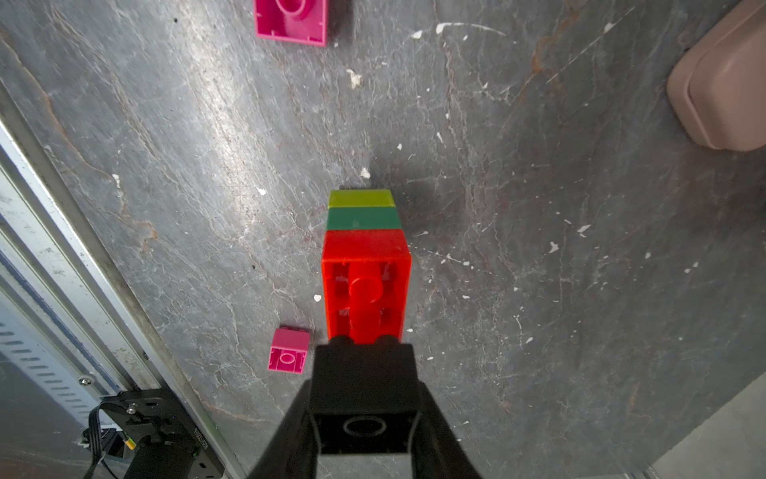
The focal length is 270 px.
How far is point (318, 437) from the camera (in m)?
0.067
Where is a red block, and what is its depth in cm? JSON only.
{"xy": [365, 256], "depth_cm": 9.2}
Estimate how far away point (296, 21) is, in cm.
12.3
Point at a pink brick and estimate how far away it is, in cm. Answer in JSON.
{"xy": [291, 341], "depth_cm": 23.5}
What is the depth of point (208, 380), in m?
0.284
